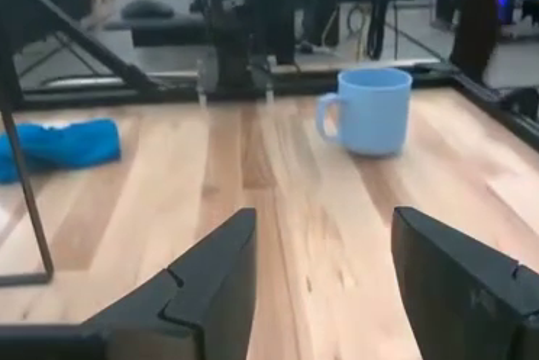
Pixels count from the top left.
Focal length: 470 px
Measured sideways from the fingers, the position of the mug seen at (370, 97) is 9cm right.
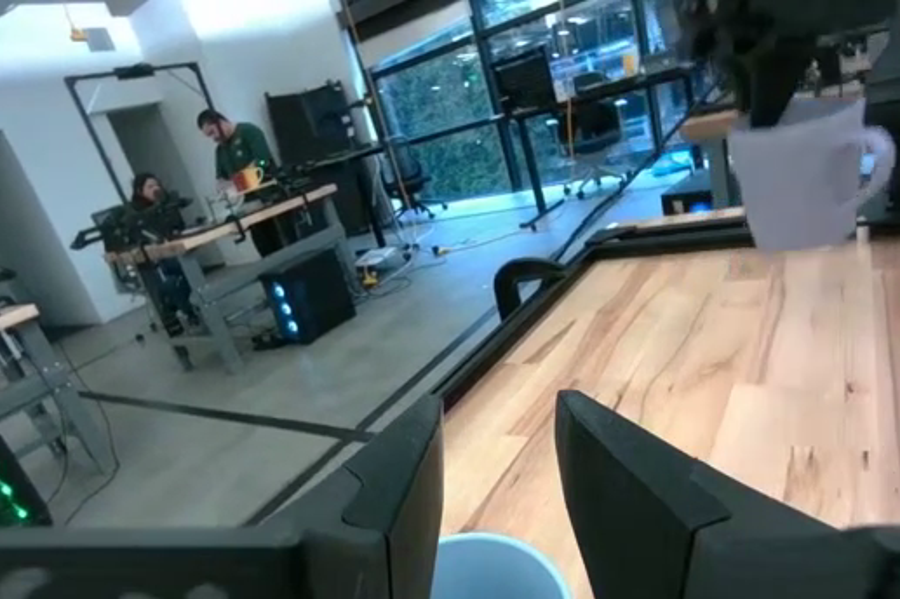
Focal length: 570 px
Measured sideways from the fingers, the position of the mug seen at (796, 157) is 24cm right.
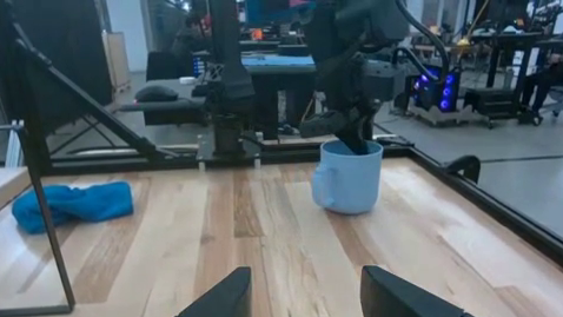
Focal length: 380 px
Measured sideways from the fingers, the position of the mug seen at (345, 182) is 9cm right.
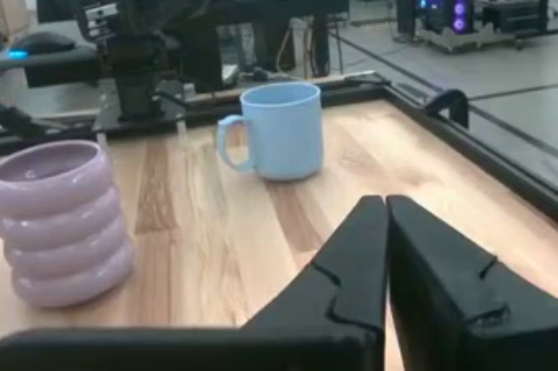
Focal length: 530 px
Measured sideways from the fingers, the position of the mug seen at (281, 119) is 6cm left.
